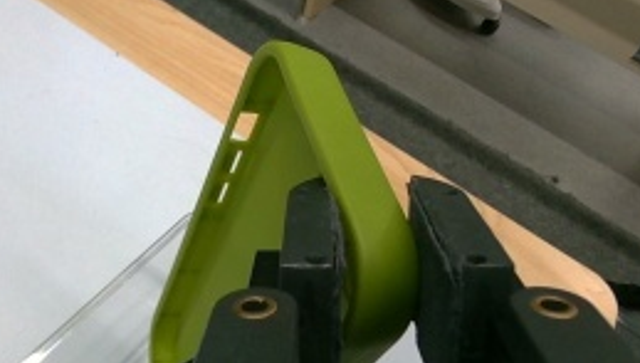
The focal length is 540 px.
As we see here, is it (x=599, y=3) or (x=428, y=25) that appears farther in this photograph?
(x=428, y=25)

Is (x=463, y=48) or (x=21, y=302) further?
(x=463, y=48)

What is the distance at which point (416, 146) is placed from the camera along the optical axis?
4.496 ft

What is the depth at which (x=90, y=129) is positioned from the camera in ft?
1.12

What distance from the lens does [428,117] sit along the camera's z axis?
4.770 feet

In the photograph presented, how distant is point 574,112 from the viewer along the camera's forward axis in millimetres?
1632

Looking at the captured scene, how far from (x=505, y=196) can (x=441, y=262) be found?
52.39 inches

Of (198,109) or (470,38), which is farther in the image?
(470,38)

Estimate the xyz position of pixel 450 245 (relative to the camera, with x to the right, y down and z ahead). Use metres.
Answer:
(0.019, 0.009, 0.079)

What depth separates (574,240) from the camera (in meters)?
1.29

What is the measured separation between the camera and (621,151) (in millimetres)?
1563

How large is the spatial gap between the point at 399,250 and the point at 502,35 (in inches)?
74.75

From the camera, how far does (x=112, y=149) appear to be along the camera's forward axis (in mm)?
335

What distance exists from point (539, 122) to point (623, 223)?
0.37m

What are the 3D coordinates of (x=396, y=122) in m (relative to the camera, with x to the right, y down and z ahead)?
(0.201, -0.155, 1.412)

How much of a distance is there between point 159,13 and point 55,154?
7.59 inches

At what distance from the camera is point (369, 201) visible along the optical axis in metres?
0.10

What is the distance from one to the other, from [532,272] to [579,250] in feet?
3.35

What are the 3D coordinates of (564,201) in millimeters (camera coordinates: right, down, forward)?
(628, 51, 1368)

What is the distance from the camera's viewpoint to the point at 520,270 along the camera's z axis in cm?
37.3

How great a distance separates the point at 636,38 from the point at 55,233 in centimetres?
123.7

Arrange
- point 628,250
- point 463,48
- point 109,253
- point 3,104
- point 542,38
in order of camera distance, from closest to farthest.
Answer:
1. point 109,253
2. point 3,104
3. point 628,250
4. point 463,48
5. point 542,38

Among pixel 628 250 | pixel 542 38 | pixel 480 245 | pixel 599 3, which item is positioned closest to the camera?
pixel 480 245
